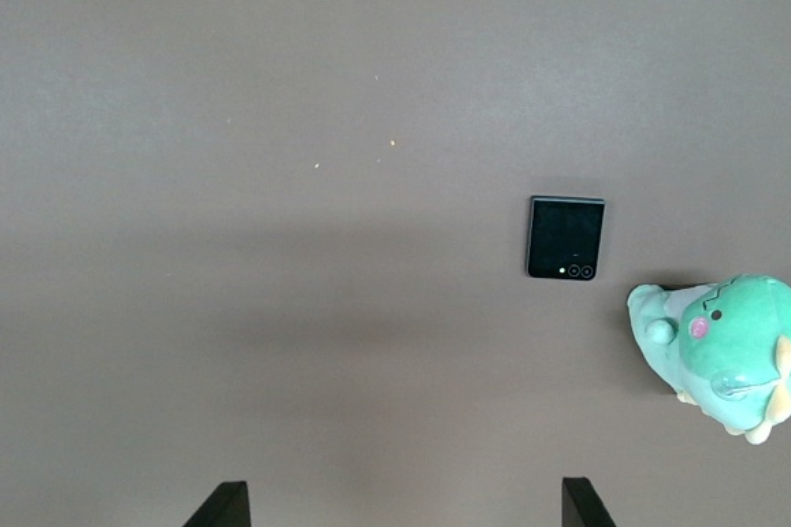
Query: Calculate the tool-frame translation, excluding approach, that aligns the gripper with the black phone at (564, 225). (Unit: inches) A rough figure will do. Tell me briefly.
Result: That's 5 inches right and 3 inches up.
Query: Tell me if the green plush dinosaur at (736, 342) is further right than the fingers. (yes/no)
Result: Yes
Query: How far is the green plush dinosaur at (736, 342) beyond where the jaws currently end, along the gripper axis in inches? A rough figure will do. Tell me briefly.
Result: Something like 9 inches.
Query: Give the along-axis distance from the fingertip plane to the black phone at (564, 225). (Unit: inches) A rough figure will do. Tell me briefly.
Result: 15 inches forward.
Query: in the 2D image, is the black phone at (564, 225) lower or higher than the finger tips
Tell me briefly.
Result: The black phone at (564, 225) is higher in the 2D image.
